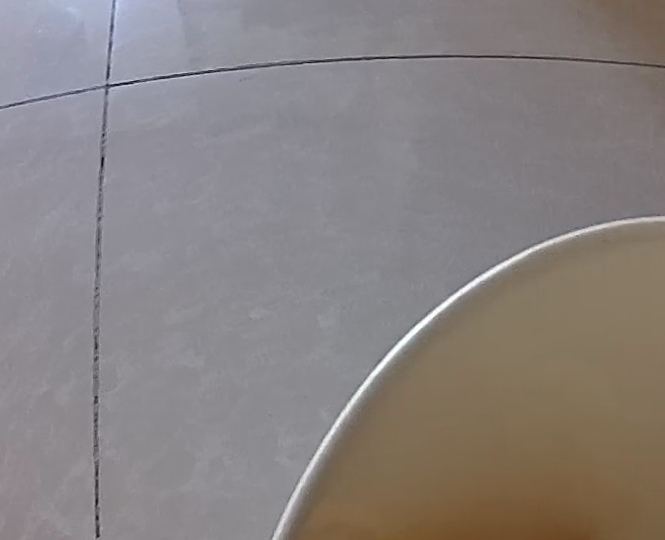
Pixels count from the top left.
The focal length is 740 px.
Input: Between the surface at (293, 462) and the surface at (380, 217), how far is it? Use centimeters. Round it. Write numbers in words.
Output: seventeen centimetres
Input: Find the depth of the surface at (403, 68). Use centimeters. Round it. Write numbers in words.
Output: fifty-five centimetres
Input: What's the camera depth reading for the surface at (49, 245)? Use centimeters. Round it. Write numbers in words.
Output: forty-six centimetres
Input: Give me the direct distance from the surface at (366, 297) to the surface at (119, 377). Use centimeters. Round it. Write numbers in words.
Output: fifteen centimetres
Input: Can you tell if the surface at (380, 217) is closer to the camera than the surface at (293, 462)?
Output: nope
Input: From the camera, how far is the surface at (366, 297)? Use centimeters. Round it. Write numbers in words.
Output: forty-five centimetres
